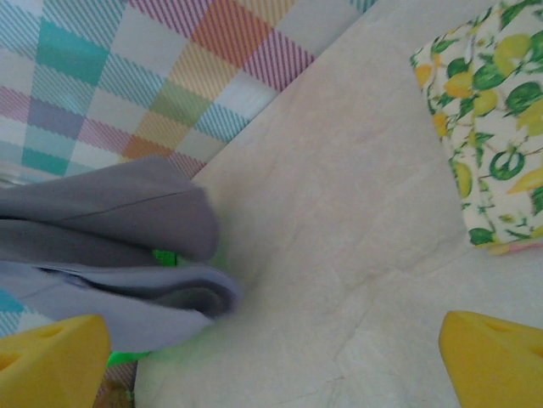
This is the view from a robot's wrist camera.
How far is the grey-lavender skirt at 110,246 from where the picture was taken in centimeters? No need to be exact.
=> 38 cm
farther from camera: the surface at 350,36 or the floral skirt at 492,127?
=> the surface at 350,36
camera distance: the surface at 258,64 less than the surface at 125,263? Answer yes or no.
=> no
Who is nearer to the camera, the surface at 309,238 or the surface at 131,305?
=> the surface at 131,305
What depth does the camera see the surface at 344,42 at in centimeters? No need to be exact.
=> 45 cm
